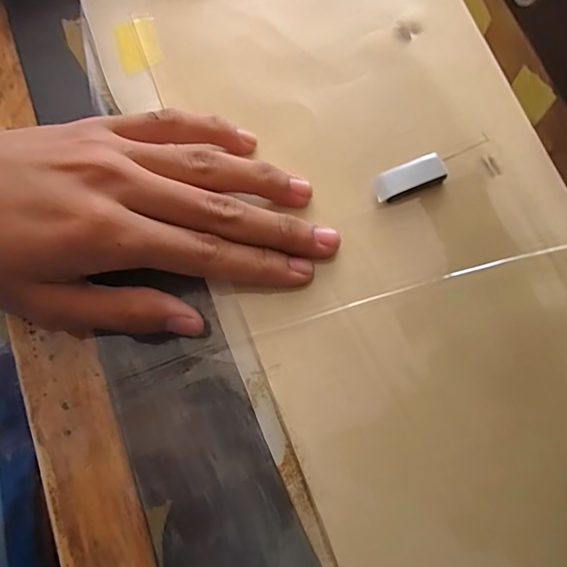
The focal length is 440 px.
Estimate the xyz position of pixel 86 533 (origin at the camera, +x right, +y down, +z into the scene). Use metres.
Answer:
(-0.077, 0.097, 0.173)

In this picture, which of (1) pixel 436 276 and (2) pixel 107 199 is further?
(1) pixel 436 276

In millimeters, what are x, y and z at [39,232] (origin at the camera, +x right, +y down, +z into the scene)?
(-87, -18, 158)

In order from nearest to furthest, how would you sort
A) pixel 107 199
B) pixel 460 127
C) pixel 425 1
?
pixel 107 199, pixel 460 127, pixel 425 1

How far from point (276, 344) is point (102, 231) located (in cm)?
8.0

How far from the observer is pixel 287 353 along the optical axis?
0.605 ft

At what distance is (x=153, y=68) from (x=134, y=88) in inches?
0.54

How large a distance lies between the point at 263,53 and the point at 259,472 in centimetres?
19.5

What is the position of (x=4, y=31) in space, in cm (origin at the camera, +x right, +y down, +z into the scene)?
(-14.5, -13.1, 23.1)

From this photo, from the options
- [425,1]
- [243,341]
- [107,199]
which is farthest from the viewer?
[425,1]

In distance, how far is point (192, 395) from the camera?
0.183 metres

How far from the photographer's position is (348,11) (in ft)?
0.746

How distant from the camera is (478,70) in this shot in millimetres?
219

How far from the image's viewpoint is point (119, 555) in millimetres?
171

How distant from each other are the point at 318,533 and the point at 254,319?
86mm

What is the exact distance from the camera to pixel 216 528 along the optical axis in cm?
16.9

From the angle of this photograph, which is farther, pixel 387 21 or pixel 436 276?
pixel 387 21

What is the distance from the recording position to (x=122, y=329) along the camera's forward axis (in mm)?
176

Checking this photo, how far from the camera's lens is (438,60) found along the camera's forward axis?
0.221 meters

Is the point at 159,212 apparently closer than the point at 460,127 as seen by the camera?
Yes

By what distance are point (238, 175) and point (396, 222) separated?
7.3 centimetres

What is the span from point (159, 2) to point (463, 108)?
16.4 centimetres

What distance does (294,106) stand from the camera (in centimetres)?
21.6
